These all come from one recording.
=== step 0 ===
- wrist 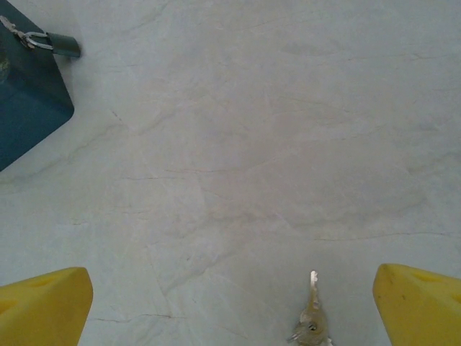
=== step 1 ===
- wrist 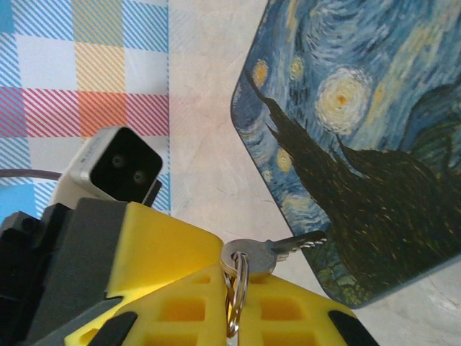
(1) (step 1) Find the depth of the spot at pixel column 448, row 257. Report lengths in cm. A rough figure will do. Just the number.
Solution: 7
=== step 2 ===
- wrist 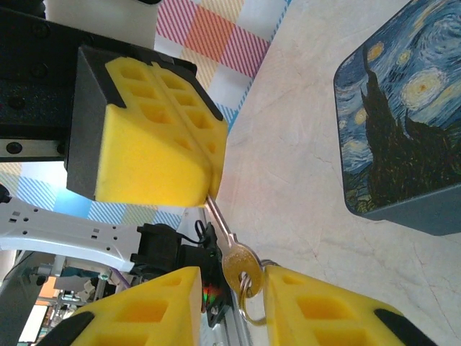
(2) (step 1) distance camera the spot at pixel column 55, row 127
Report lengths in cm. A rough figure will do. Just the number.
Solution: 53
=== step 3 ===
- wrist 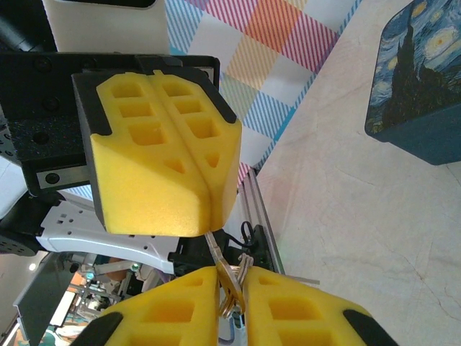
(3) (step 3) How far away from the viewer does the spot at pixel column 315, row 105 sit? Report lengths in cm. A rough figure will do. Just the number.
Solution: 52
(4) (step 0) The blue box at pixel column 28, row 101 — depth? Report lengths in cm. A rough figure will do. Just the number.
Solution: 27
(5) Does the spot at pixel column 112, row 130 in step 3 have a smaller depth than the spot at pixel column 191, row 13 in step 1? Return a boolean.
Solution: True
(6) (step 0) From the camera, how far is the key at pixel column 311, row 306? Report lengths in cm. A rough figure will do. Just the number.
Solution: 19
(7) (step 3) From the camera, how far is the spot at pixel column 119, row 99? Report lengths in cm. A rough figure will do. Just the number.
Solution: 9
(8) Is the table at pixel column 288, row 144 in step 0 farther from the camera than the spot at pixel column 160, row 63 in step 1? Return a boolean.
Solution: False
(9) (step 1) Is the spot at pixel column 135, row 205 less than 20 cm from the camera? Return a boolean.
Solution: True
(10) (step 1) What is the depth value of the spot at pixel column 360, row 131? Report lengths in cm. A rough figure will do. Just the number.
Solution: 10
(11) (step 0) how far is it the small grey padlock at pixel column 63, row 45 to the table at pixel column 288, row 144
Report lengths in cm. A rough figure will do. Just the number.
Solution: 28
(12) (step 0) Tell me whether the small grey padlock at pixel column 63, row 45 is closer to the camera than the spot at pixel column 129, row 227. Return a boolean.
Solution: False
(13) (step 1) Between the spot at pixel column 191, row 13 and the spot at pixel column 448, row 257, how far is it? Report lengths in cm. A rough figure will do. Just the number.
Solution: 45
